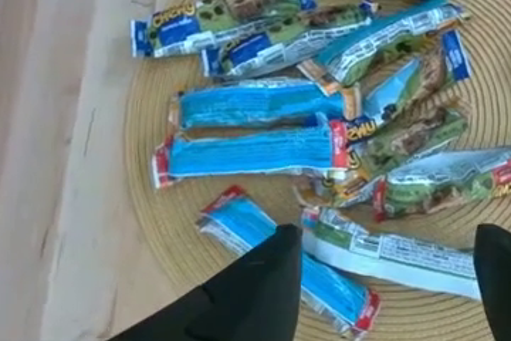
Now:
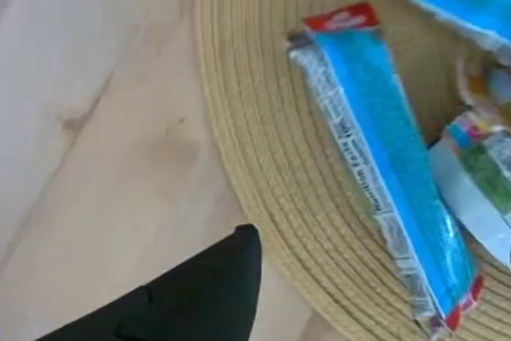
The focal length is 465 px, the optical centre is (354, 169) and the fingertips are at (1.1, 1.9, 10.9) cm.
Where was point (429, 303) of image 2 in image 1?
[341, 321]
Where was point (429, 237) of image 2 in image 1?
[317, 283]
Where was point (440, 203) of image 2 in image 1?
[317, 263]
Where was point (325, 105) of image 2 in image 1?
[232, 246]
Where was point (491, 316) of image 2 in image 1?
[399, 315]
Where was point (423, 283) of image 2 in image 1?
[331, 311]
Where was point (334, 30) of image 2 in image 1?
[219, 207]
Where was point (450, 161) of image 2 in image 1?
[309, 237]
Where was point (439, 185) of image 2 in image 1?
[312, 253]
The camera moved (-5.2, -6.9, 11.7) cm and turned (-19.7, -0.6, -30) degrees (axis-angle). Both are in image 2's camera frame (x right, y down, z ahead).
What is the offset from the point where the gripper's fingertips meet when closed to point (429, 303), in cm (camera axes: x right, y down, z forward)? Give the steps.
Match in image 1: (341, 321)
Lens distortion: small
Corrected for the turn = (341, 321) rotated by (19.7, 0.6, 30) degrees = (315, 139)
Shift in y = 139 − 303 = -164 px
Pixels from centre = 139 − 169 = -30 px
Depth = (focal length × move down − pixels from centre × move ahead) ÷ shift = (465 × (-6.9) − (-30) × 11.7) ÷ (-164) = (-3208.5 − (-351)) ÷ (-164) = -2857.5 ÷ (-164) = 17.4 cm
Right of the camera = (x − centre x) × depth ÷ focal length = (429 − 354) × 17.4 ÷ 465 = 2.8 cm
Down from the camera = (y − centre y) × depth ÷ focal length = (303 − 169) × 17.4 ÷ 465 = 5.0 cm
Offset = (right, down, depth) − fingertips = (2.8, 5.0, 17.4) − (1.1, 1.9, 10.9) = (1.7, 3.1, 6.5) cm
Would the fingertips close on that exact spot? no
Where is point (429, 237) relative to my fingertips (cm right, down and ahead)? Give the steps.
Match in image 1: (317, 283)
Lens distortion: small
Corrected for the turn = (317, 283) rotated by (19.7, 0.6, 30) degrees = (312, 96)
Shift in y = 96 − 237 = -141 px
Pixels from centre = 96 − 169 = -73 px
Depth = (focal length × move down − pixels from centre × move ahead) ÷ shift = (465 × (-6.9) − (-73) × 11.7) ÷ (-141) = (-3208.5 − (-854.1)) ÷ (-141) = -2354.4 ÷ (-141) = 16.7 cm
Right of the camera = (x − centre x) × depth ÷ focal length = (429 − 354) × 16.7 ÷ 465 = 2.7 cm
Down from the camera = (y − centre y) × depth ÷ focal length = (237 − 169) × 16.7 ÷ 465 = 2.4 cm
Offset = (right, down, depth) − fingertips = (2.7, 2.4, 16.7) − (1.1, 1.9, 10.9) = (1.6, 0.5, 5.8) cm
Would the fingertips close on that exact spot? no
